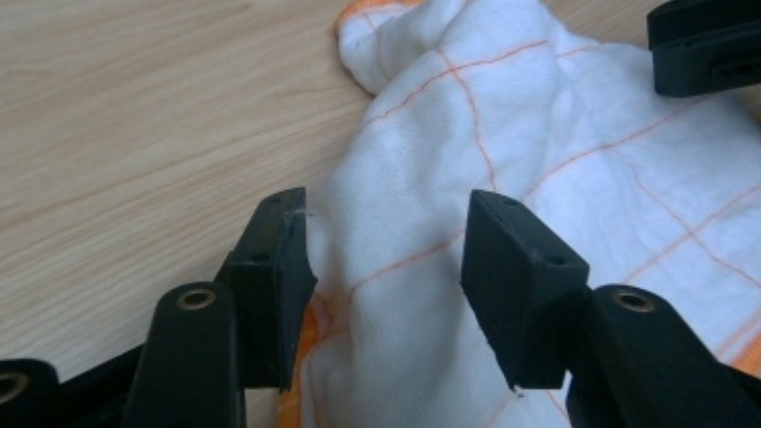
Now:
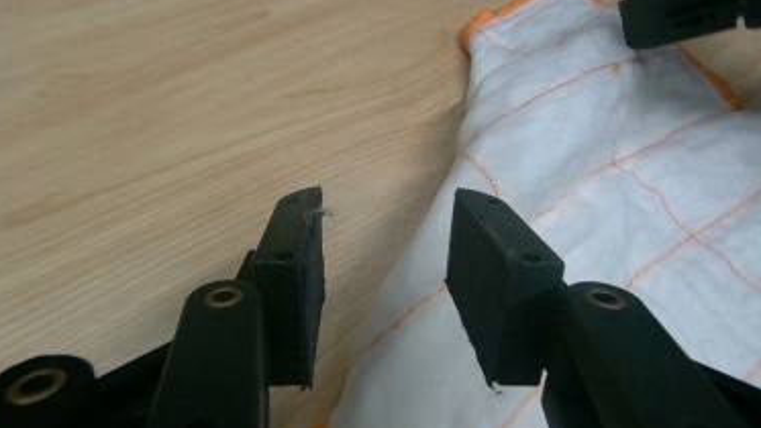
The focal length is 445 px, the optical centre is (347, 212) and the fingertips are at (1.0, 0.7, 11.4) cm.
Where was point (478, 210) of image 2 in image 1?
[496, 212]
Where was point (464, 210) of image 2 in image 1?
[481, 212]
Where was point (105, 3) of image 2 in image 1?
out of view
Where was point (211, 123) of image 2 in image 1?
[188, 125]
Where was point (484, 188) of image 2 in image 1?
[492, 189]
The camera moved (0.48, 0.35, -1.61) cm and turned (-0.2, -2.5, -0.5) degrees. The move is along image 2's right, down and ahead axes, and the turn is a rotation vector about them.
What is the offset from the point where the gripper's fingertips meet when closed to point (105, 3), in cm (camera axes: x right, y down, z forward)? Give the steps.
Match in image 1: out of view, so can't triangulate
Depth by eye ≈ 21.9 cm
Right of the camera ≈ -12.1 cm
Down from the camera ≈ -10.5 cm
Offset = (right, down, depth) - fingertips = (-12.1, -10.5, 21.9) - (1.0, 0.7, 11.4) = (-13.1, -11.2, 10.5) cm
Between the fingers? no
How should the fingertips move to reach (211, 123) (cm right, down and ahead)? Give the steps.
Match in image 1: (188, 125)
Lens distortion: small
With the camera's turn undone = (188, 125) rotated by (0.2, 2.5, 0.5) degrees = (210, 123)
Shift in x = 210 - 211 = -1 px, too small to triangulate
Depth by eye ≈ 18.4 cm
Right of the camera = (x - centre x) × depth / focal length = (211 - 347) × 18.4 / 445 = -5.6 cm
Down from the camera = (y - centre y) × depth / focal length = (123 - 212) × 18.4 / 445 = -3.7 cm
Offset = (right, down, depth) - fingertips = (-5.6, -3.7, 18.4) - (1.0, 0.7, 11.4) = (-6.6, -4.4, 7.0) cm
Between the fingers? no
